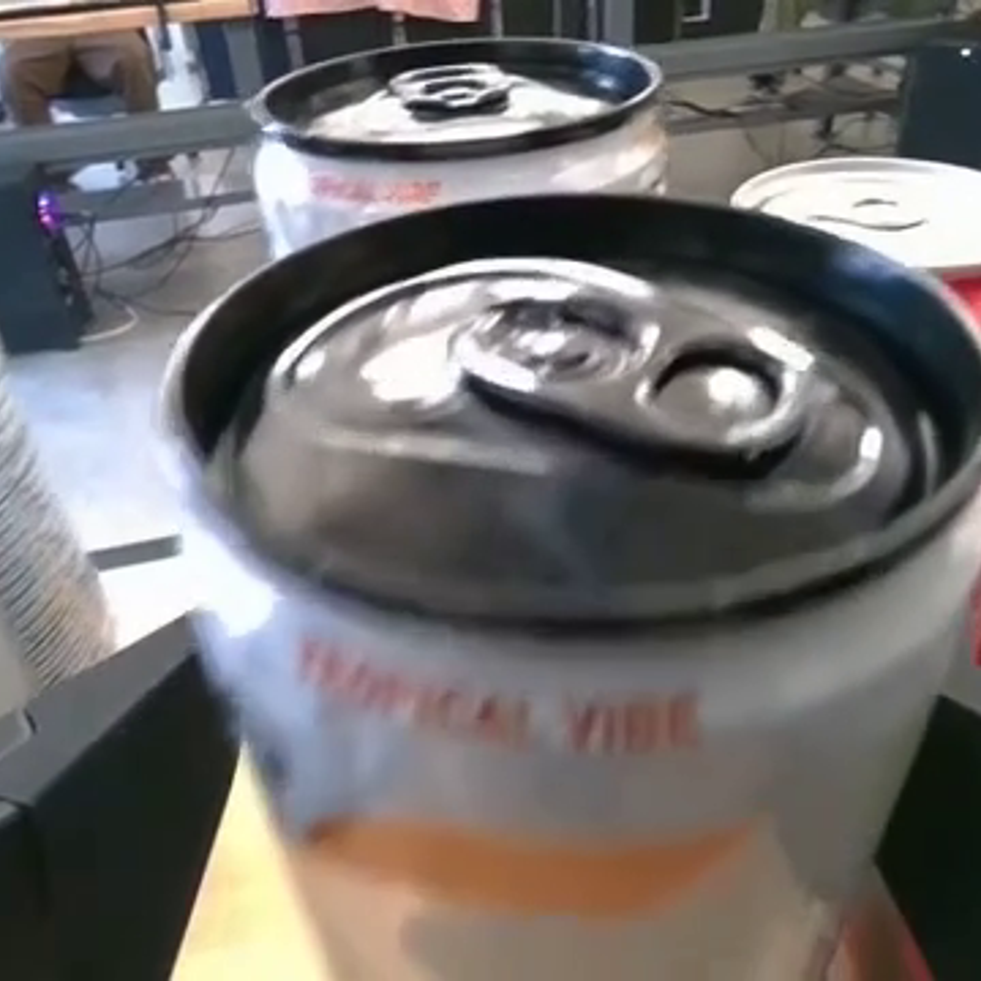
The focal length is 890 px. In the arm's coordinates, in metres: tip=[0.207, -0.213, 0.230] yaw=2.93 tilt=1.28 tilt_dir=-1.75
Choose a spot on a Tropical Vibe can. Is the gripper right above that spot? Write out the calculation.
Tropical Vibe can: pixel (584, 570)
Where the gripper would land: (548, 639)
Offset right in the picture ≈ 0.002 m
Offset up in the picture ≈ -0.031 m (measured parallel to the ground, though from here the point appears above the landing spot)
Picture right, in the arm's axes = (cos(yaw), sin(yaw)) = (cos(2.93), sin(2.93)) = (-0.978, 0.210)
Picture up, in the arm's axes = (-sin(yaw), cos(yaw)) = (-0.210, -0.978)
Move = offset right * picture right + offset up * picture up = 0.002 * (-0.978, 0.210) + (-0.031) * (-0.210, -0.978) = (0.005, 0.031) m
Target = tip + move = (0.207, -0.213) + (0.005, 0.031) = (0.212, -0.182) m
Distance to move = sqrt(0.005^2 + 0.031^2) = 0.031 m
Lined up (within 0.02 m)? 0.031 >= 0.02, so no
